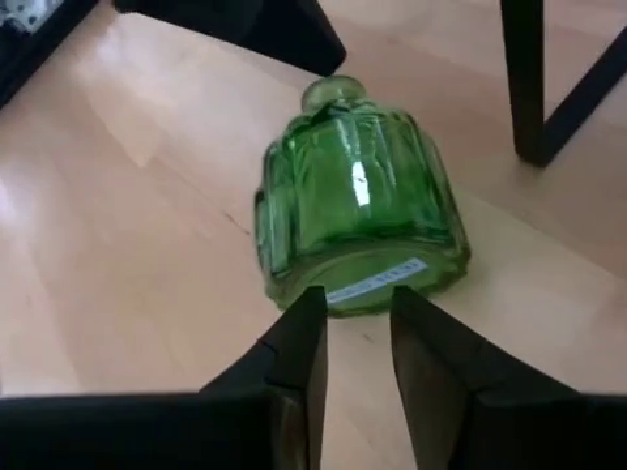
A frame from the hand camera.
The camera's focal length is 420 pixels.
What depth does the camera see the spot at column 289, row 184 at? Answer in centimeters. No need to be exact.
13 cm
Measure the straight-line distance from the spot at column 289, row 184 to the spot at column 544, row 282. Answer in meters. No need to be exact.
0.09 m
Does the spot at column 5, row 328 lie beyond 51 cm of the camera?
no
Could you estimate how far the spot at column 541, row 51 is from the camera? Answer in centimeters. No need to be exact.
11 cm
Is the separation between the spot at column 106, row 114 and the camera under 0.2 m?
no
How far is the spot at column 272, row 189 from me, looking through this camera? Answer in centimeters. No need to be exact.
13 cm
